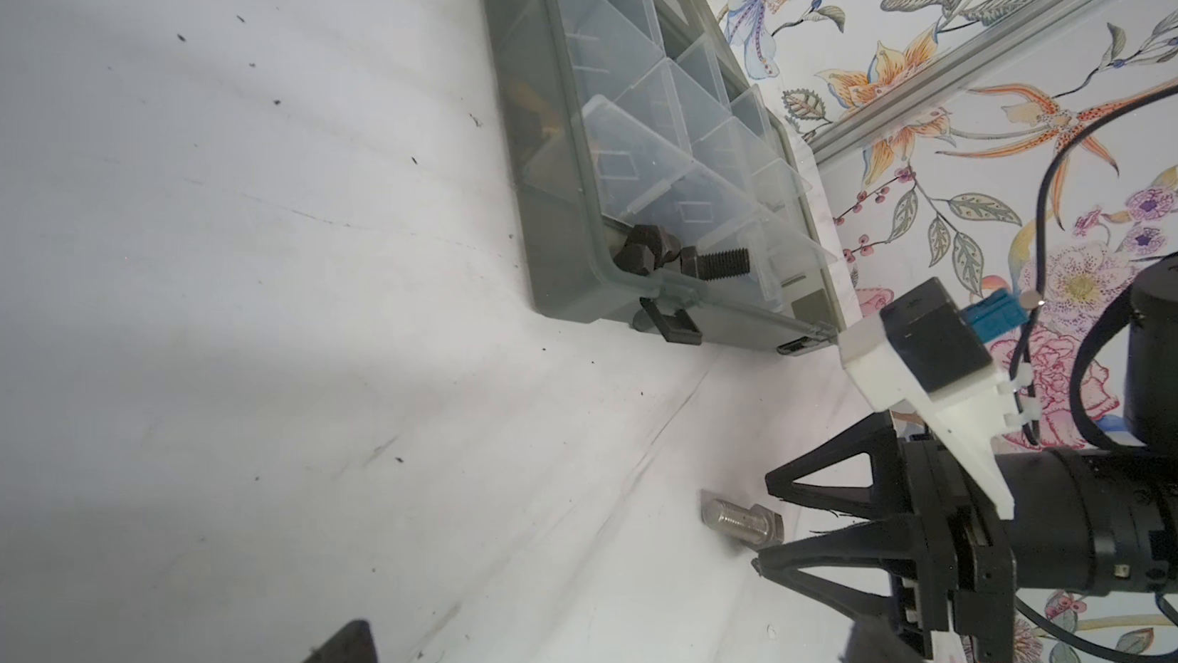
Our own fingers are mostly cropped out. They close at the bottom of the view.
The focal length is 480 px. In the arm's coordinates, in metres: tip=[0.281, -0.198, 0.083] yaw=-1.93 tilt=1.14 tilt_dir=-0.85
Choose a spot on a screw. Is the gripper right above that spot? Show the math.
Screw: pixel (741, 525)
Where the gripper would land: (425, 646)
Error right in the picture ~ 0.165 m
Error up in the picture ~ 0.050 m
Picture right, in the arm's axes = (cos(yaw), sin(yaw)) = (cos(-1.93), sin(-1.93)) = (-0.352, -0.936)
Picture up, in the arm's axes = (-sin(yaw), cos(yaw)) = (0.936, -0.352)
Move = error right * picture right + error up * picture up = 0.165 * (-0.352, -0.936) + 0.050 * (0.936, -0.352) = (-0.011, -0.172) m
New position = tip + move = (0.281, -0.198) + (-0.011, -0.172) = (0.270, -0.370) m
Length of the move = sqrt((-0.011)**2 + (-0.172)**2) = 0.172 m
Lined up (within 0.02 m)? 0.172 >= 0.02, so no
